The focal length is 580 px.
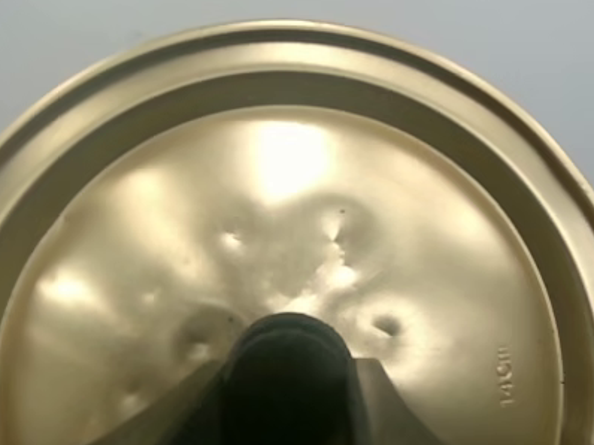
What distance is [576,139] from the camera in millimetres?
393

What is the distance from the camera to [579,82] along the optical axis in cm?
39.7

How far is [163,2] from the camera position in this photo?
1.432 feet

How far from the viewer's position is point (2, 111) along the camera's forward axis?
436mm

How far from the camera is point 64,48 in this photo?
0.438m

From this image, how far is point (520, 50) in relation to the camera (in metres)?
0.403
